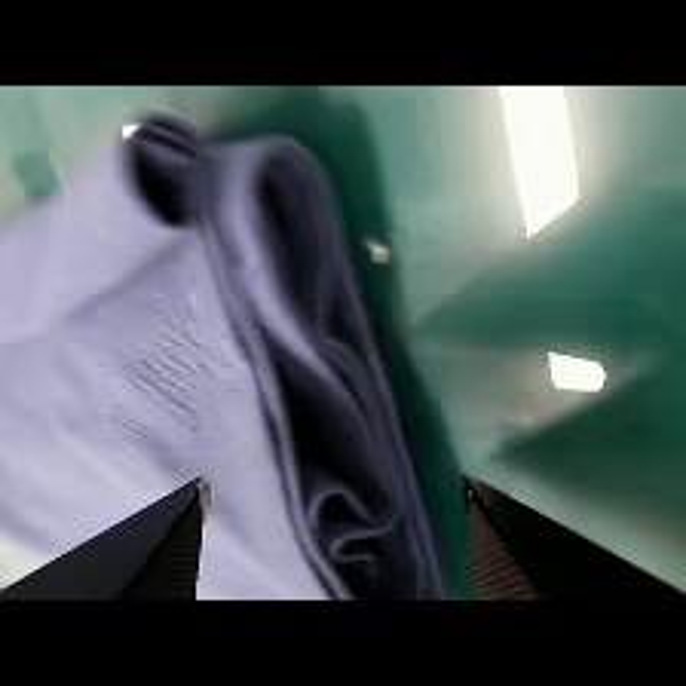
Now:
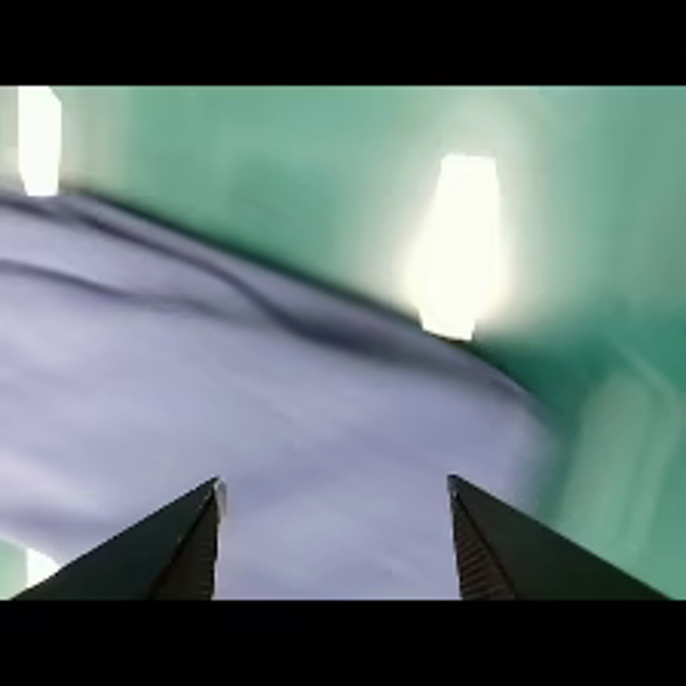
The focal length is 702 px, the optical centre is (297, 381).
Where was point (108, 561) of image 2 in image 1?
on the gripper
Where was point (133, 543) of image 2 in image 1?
on the gripper
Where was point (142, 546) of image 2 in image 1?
on the gripper
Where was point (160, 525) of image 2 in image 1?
on the gripper
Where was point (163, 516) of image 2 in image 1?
on the gripper
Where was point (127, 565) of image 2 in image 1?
on the gripper
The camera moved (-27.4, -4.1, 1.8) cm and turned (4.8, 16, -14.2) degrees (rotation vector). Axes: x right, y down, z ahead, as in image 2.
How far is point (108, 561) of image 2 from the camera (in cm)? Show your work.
In image 1: it moves with the camera, so can't triangulate
Depth ~ 14.2 cm
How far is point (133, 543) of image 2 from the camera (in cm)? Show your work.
In image 1: it moves with the camera, so can't triangulate
Depth ~ 15.1 cm
